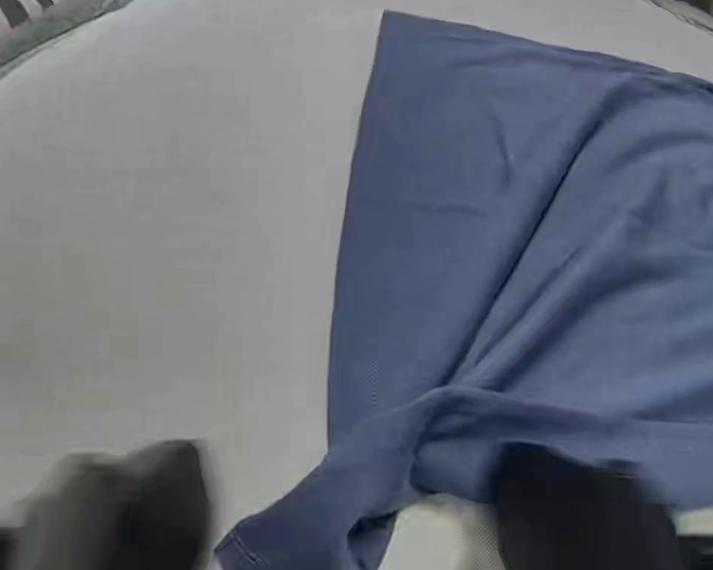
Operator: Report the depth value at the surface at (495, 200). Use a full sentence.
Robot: Relative to the camera, the surface at (495, 200) sits at a depth of 20.1 cm.
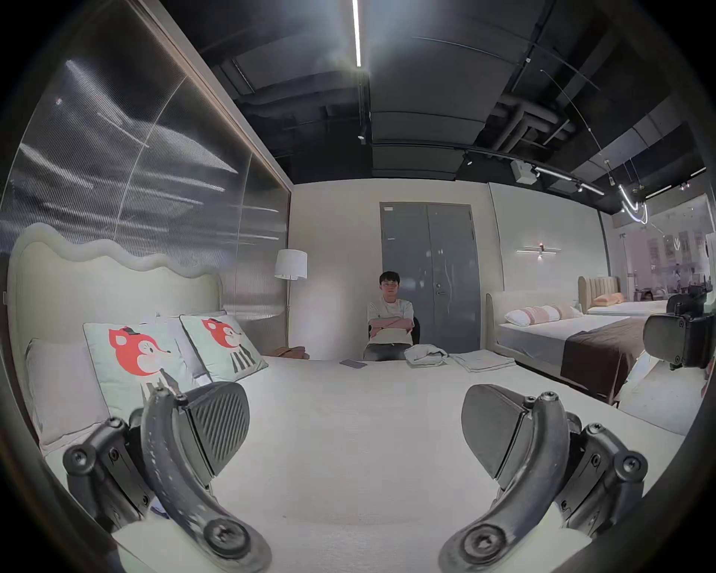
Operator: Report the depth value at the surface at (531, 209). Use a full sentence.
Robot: Relative to the camera, the surface at (531, 209) sits at a depth of 276.7 cm.
